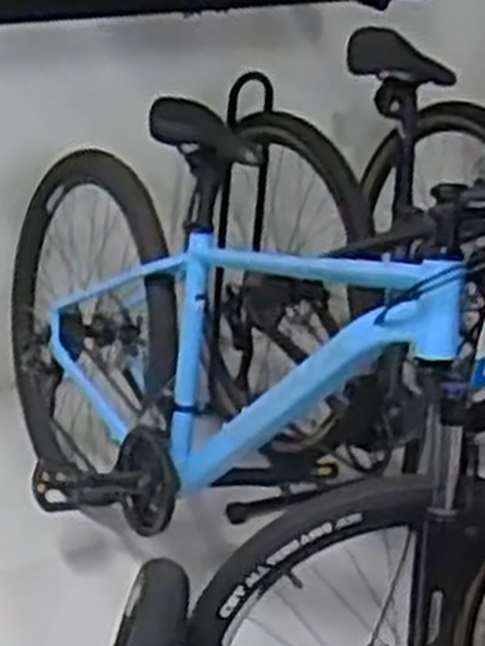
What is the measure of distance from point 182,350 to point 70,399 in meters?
0.65

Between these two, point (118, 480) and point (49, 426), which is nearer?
point (118, 480)

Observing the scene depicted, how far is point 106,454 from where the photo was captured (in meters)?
2.40

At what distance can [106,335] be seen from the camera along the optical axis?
2170 millimetres

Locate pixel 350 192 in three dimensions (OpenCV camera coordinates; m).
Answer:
(0.215, -0.258, 2.402)

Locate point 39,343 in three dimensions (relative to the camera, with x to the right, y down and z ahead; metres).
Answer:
(-0.380, 0.037, 2.143)

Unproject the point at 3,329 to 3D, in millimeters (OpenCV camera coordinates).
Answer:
(-500, 13, 2393)

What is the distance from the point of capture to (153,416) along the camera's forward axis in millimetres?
1869

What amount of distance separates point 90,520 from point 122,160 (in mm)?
675

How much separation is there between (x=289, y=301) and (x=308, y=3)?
564 mm

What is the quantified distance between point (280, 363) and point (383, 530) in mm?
1345

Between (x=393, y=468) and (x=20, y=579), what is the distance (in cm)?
70.7

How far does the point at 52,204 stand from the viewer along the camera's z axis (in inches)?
88.84

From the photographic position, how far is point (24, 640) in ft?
6.40

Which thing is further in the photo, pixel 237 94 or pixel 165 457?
pixel 237 94

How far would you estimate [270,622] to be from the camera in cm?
146.1

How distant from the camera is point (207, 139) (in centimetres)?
181.6

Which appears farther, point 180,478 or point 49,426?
point 49,426

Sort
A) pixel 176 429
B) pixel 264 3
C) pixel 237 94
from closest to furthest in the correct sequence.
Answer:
pixel 176 429
pixel 264 3
pixel 237 94

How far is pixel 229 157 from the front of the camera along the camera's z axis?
1841mm

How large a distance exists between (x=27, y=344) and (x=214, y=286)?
1.340 ft

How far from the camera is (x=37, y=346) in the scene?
7.022 feet

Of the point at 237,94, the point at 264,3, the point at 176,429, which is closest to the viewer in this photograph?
the point at 176,429
